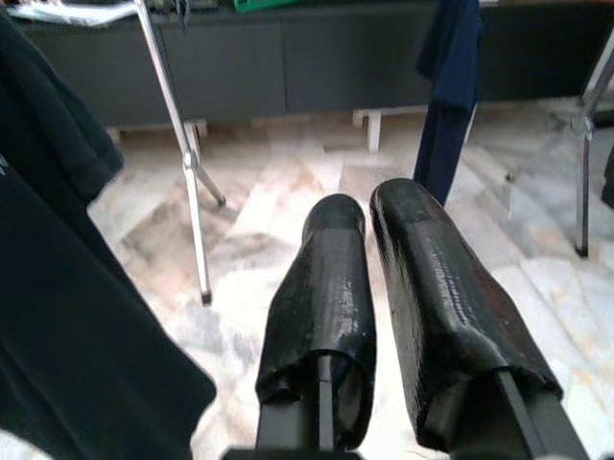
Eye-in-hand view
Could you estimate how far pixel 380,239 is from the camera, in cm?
8.6
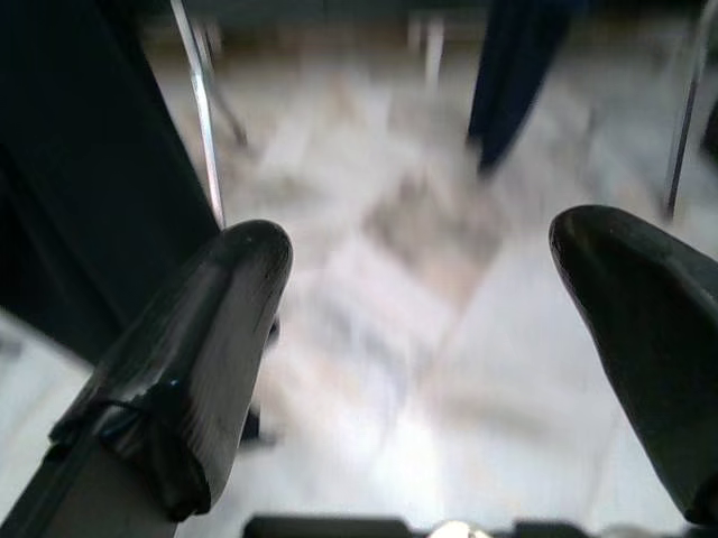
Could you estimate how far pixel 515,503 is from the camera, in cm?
68.5
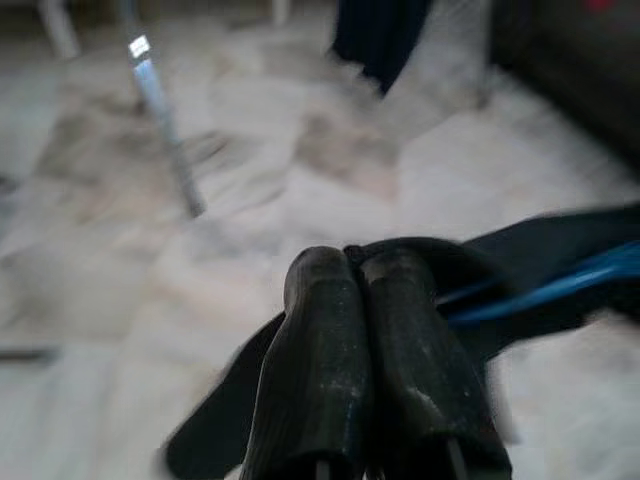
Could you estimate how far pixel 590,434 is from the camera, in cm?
81.3
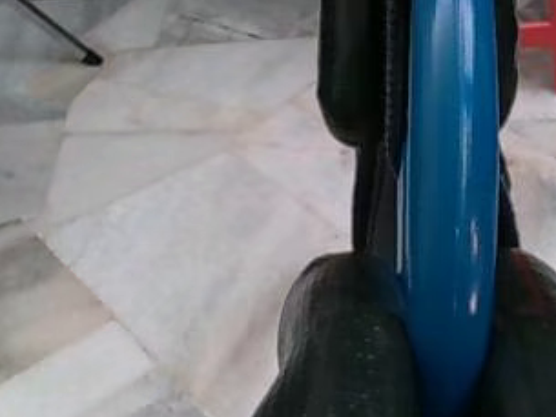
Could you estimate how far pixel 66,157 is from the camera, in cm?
130.1
